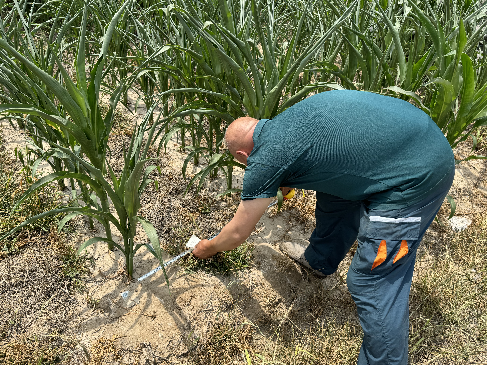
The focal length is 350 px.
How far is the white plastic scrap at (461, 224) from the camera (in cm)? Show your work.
Edges: (448, 223), (471, 223)
Physical size ≈ 15.1 cm
Size in the image = 471 - 448 = 23 px
Distance = focal length × physical size / size in the image = 350 × 15.1 / 23 = 229.8 cm
